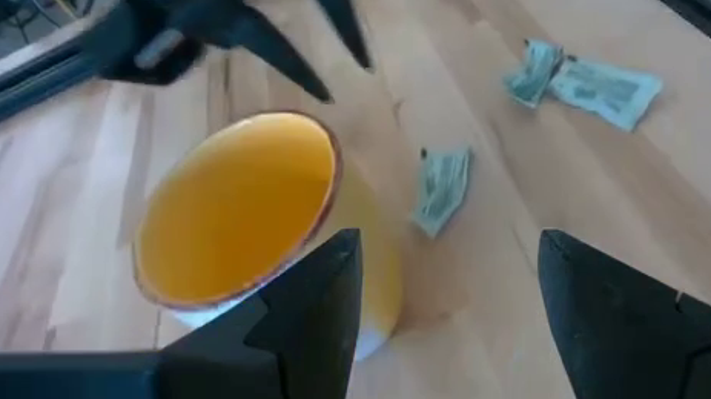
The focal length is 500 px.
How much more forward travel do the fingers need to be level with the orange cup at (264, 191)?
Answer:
Approximately 10.2 centimeters.
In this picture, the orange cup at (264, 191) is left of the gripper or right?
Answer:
Left.
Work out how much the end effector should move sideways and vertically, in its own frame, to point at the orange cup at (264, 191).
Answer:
Left by 7.2 centimeters, down by 2.9 centimeters.
